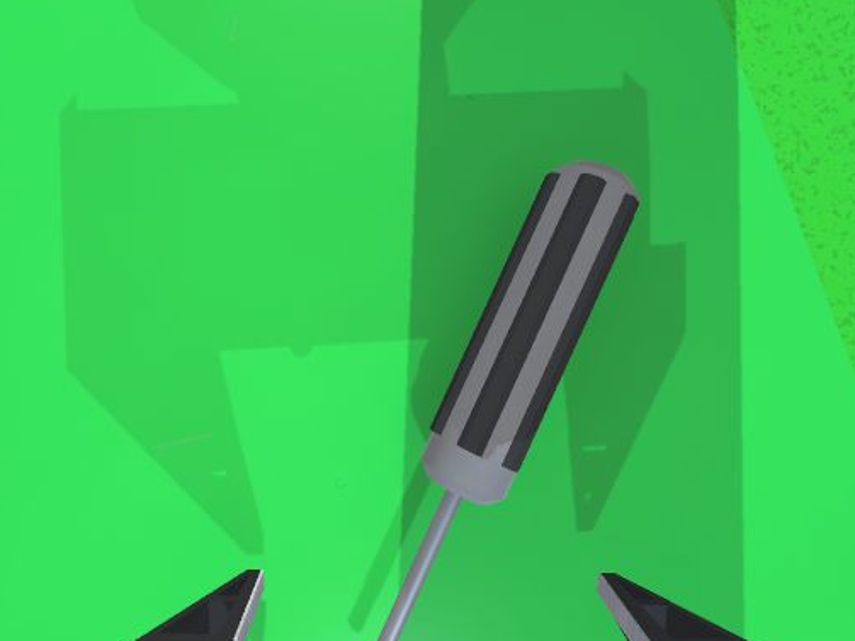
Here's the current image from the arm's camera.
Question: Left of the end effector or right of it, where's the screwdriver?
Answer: Right.

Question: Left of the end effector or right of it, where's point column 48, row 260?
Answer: Left.

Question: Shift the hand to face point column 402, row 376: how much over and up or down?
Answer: Left: 0.01 m and up: 0.05 m.

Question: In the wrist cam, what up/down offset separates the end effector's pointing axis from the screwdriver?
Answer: Up: 0.05 m.

